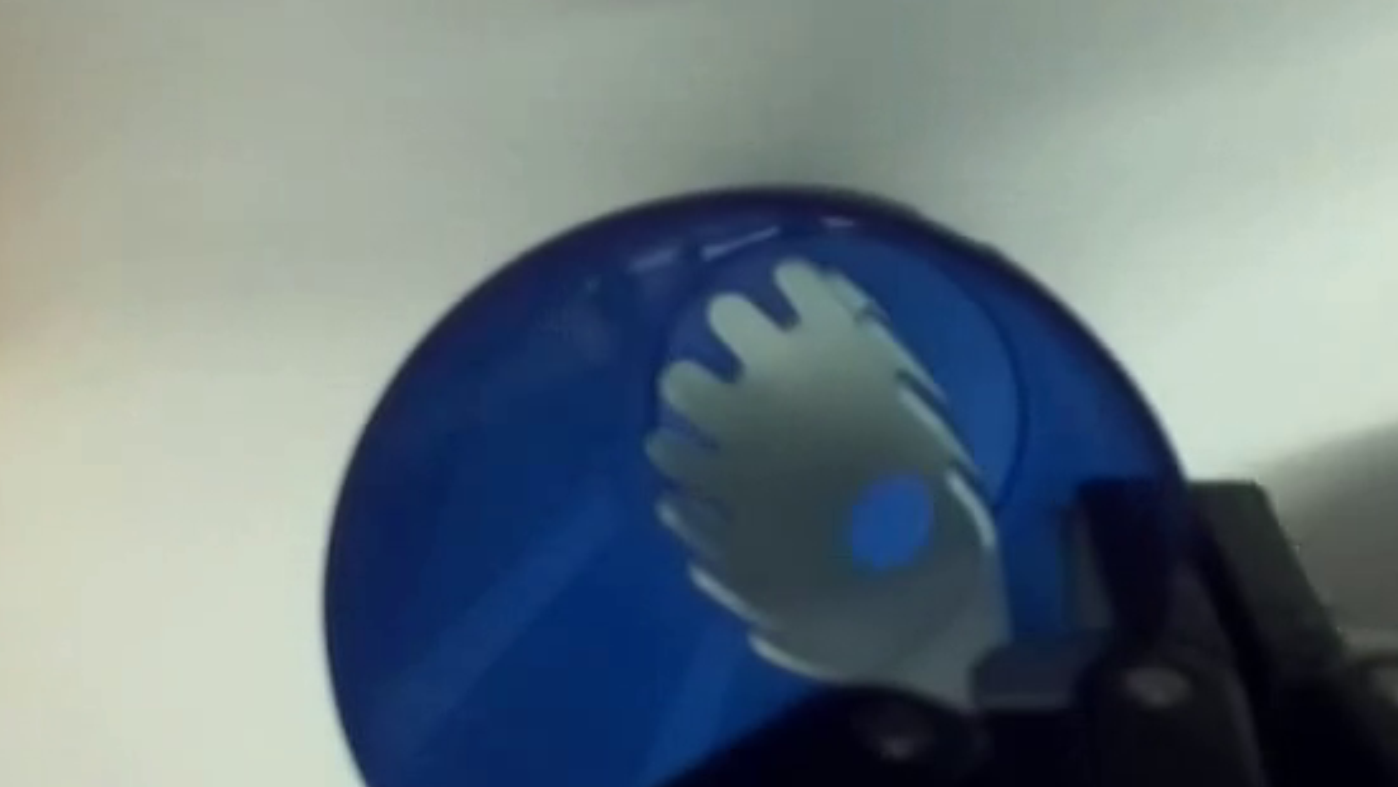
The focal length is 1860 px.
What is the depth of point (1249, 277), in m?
0.252
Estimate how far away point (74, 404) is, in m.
0.267
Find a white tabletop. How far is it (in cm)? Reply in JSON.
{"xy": [102, 544], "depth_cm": 27.3}
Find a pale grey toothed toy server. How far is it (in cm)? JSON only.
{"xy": [800, 516], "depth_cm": 19.0}
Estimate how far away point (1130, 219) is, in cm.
25.1
